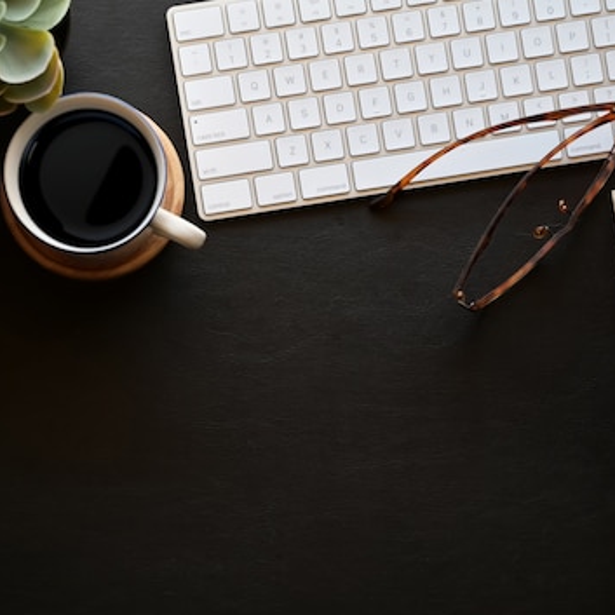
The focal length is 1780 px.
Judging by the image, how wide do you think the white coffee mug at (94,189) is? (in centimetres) 9.2 centimetres
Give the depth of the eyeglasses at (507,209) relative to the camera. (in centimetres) 96.0 centimetres
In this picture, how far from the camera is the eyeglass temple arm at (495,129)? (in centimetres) 92.9 centimetres
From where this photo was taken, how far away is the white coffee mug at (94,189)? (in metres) 0.917 metres
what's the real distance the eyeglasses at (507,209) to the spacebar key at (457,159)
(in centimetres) 4.1 centimetres
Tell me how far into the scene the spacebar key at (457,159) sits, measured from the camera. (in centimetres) 94.4 centimetres
